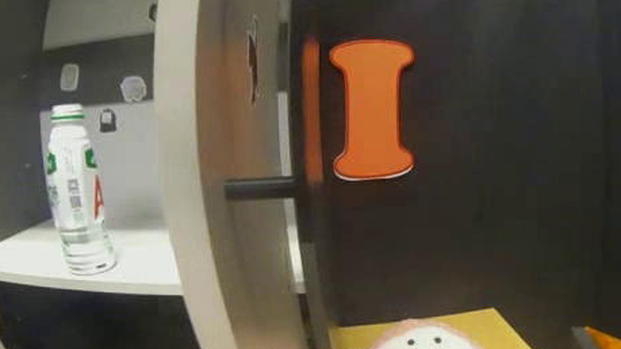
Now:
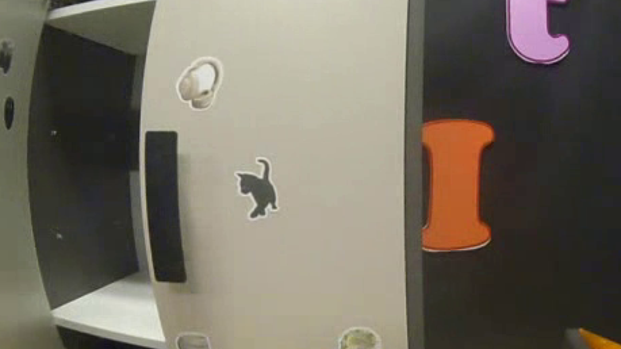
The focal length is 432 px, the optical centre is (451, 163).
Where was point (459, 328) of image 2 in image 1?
[377, 259]
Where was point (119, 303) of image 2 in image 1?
[36, 248]
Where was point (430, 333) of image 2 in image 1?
[345, 264]
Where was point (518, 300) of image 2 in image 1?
[444, 234]
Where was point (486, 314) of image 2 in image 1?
[410, 250]
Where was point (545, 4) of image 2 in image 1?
out of view
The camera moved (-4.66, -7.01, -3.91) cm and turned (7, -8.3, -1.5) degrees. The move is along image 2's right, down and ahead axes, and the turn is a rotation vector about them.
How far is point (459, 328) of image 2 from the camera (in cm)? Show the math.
In image 1: (377, 259)
Lens distortion: too large to triangulate
Depth ≈ 97.6 cm
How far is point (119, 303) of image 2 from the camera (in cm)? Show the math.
In image 1: (36, 248)
Lens distortion: too large to triangulate
Depth ≈ 45.9 cm
